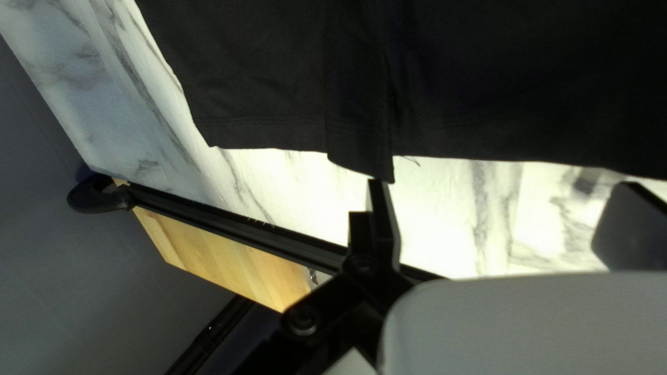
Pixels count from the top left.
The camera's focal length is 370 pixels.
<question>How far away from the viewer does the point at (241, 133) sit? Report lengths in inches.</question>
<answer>10.0 inches</answer>
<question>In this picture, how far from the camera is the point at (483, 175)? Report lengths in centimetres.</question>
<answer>18.2 centimetres</answer>
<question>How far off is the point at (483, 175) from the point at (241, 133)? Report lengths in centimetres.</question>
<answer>15.6 centimetres</answer>
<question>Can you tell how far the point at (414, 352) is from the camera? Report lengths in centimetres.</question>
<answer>6.5 centimetres</answer>
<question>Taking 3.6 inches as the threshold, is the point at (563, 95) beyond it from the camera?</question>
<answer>yes</answer>
